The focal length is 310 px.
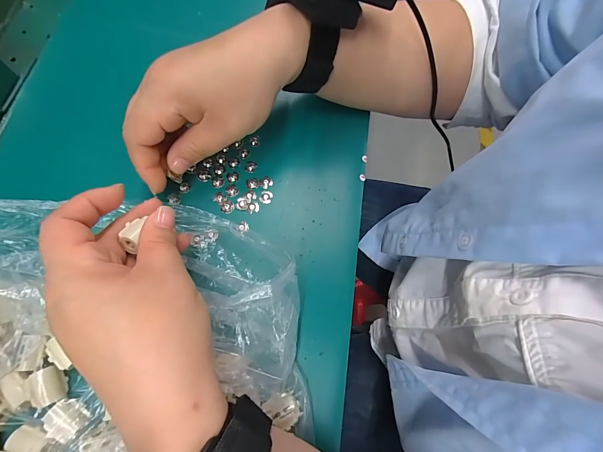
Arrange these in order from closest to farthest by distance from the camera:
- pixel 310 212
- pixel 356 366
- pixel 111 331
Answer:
pixel 111 331 → pixel 310 212 → pixel 356 366

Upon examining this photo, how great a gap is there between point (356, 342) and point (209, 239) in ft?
1.062

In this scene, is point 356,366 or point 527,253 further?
point 356,366

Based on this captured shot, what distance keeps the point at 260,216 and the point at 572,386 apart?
20.1 centimetres

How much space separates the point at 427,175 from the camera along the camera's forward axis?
0.566m

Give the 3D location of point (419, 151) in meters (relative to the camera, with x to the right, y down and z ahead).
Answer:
(0.212, -0.135, 0.560)

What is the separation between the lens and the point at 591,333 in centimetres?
13.9

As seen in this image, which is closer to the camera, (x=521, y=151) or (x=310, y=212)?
(x=521, y=151)

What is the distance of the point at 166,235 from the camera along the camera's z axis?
18.1cm

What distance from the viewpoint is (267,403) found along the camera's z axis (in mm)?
190

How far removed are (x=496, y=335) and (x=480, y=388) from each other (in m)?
0.031

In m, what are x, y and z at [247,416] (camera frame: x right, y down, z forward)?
(-0.026, 0.091, 0.148)

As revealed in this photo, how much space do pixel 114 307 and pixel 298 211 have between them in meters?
0.145

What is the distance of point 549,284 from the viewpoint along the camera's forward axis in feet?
0.530

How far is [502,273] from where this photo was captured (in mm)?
188

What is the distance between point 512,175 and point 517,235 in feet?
0.118

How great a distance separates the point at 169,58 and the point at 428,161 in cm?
48.5

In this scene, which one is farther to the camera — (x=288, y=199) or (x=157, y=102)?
(x=288, y=199)

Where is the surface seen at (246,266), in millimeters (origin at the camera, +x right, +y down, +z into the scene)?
(-41, 30, 227)

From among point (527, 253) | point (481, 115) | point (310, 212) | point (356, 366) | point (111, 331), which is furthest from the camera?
point (356, 366)

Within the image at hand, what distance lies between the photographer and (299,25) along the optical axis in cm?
19.5

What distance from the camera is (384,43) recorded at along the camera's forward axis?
0.733 ft

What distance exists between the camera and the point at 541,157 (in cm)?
16.8
